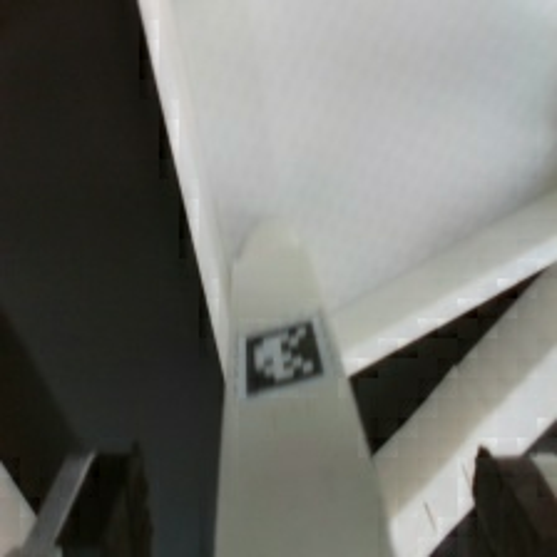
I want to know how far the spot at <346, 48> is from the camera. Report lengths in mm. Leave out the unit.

167

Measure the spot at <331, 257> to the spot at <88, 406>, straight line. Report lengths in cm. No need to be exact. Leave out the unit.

12

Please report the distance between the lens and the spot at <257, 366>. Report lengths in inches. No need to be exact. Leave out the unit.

4

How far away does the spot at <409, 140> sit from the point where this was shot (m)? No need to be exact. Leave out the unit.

0.18

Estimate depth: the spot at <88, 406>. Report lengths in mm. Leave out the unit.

192

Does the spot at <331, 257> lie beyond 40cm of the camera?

No.

